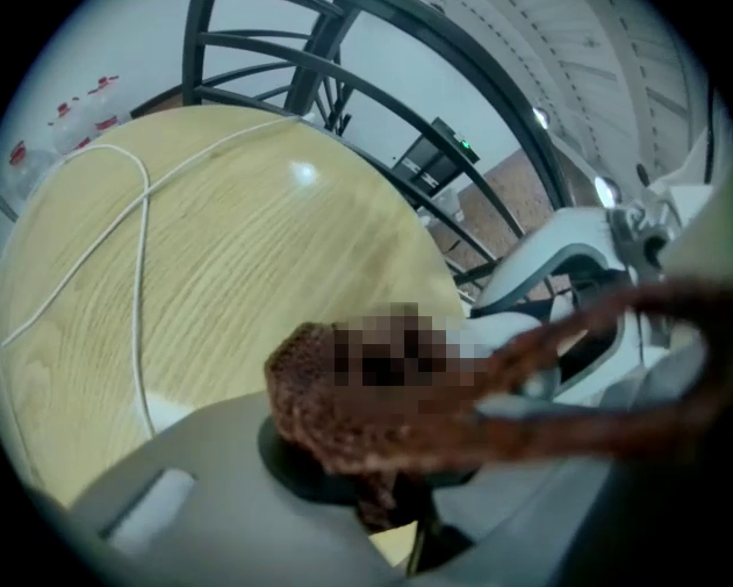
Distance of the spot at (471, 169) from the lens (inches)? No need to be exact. 15 in from the camera.
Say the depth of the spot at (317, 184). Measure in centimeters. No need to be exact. 15 cm or so.
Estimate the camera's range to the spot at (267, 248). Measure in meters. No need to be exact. It's about 0.11 m away.
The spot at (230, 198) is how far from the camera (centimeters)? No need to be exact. Somewhere near 11 cm.
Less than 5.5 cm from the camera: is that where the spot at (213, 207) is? nope
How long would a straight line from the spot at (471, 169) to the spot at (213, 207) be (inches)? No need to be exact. It's about 22 in.
